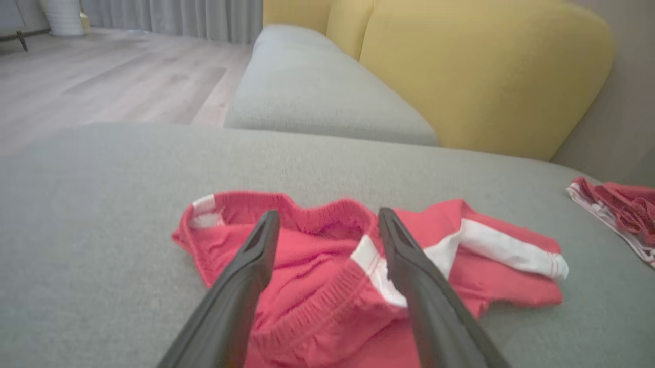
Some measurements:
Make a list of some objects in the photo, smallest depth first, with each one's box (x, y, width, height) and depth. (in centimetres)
1. red and white shirt: [172, 192, 397, 176]; 13.7 cm
2. yellow and gray sofa: [225, 0, 390, 160]; 54.3 cm
3. gray curtain: [81, 0, 182, 44]; 303.0 cm

